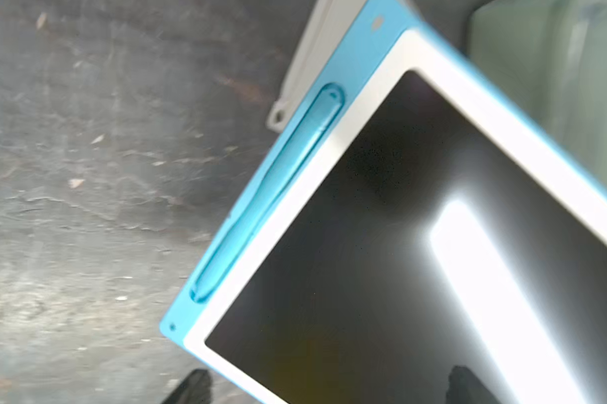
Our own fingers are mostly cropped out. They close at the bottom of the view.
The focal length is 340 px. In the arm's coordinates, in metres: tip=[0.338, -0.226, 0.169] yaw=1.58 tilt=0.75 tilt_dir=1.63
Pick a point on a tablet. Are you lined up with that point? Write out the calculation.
Tablet: at (427, 292)
Where the gripper would land, going straight down: (225, 290)
Offset right in the picture ≈ 0.062 m
Offset up in the picture ≈ -0.004 m
Picture right, in the arm's axes = (cos(yaw), sin(yaw)) = (cos(1.58), sin(1.58)) = (-0.009, 1.000)
Picture up, in the arm's axes = (-sin(yaw), cos(yaw)) = (-1.000, -0.009)
Move = offset right * picture right + offset up * picture up = 0.062 * (-0.009, 1.000) + (-0.004) * (-1.000, -0.009) = (0.003, 0.062) m
New position = tip + move = (0.338, -0.226) + (0.003, 0.062) = (0.341, -0.164) m
Length of the move = sqrt(0.003^2 + 0.062^2) = 0.062 m
Lined up (within 0.02 m)? 0.062 >= 0.02, so no
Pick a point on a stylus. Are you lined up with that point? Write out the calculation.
Stylus: at (314, 124)
Where the gripper would land, going straight down: (225, 290)
Offset right in the picture ≈ 0.033 m
Offset up in the picture ≈ 0.060 m
Picture right, in the arm's axes = (cos(yaw), sin(yaw)) = (cos(1.58), sin(1.58)) = (-0.009, 1.000)
Picture up, in the arm's axes = (-sin(yaw), cos(yaw)) = (-1.000, -0.009)
Move = offset right * picture right + offset up * picture up = 0.033 * (-0.009, 1.000) + 0.060 * (-1.000, -0.009) = (-0.060, 0.032) m
New position = tip + move = (0.338, -0.226) + (-0.060, 0.032) = (0.278, -0.194) m
Length of the move = sqrt((-0.060)^2 + 0.032^2) = 0.068 m
Lined up (within 0.02 m)? 0.068 >= 0.02, so no
